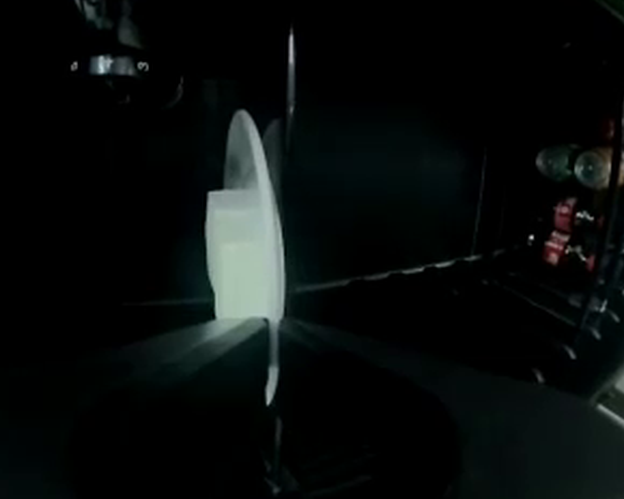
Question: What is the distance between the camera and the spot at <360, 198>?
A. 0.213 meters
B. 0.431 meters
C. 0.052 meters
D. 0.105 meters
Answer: B

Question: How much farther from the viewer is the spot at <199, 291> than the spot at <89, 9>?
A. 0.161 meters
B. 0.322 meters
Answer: B

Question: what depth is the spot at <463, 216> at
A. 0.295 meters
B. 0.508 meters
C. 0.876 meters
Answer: B

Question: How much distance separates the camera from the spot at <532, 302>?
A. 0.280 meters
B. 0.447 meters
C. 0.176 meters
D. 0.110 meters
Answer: B

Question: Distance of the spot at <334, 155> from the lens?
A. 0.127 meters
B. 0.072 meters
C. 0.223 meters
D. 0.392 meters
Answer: D

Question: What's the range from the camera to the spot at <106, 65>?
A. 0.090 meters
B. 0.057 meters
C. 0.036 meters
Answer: A

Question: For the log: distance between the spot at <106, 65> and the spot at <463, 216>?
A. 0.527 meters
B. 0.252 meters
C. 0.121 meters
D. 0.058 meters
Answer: A

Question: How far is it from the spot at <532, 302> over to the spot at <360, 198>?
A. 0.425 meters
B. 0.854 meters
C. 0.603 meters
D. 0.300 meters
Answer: D

